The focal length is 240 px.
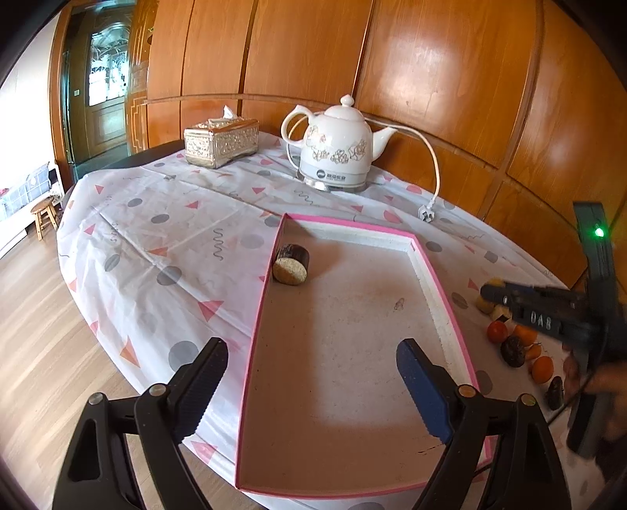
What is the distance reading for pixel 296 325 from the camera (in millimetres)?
211

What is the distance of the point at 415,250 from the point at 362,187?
0.231 m

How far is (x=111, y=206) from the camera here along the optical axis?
1.047 feet

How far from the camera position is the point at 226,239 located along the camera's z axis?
294 mm

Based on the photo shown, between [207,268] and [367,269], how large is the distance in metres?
0.186

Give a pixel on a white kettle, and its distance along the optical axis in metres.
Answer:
(339,147), 0.392 metres

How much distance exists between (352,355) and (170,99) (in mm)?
1176

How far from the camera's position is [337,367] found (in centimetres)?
18.7

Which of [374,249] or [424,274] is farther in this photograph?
[374,249]

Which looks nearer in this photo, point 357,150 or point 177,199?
point 177,199

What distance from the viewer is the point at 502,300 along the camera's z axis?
0.546ft

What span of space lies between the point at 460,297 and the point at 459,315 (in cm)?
3.7

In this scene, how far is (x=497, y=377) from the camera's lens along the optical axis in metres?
0.193

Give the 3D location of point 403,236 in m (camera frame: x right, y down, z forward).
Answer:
(0.127, -0.050, 0.313)

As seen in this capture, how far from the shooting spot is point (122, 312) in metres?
0.193

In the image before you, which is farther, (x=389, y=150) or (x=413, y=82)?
(x=389, y=150)

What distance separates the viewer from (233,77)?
1.796 feet

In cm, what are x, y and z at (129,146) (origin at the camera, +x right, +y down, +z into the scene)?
(-189.2, -132.1, 171.3)
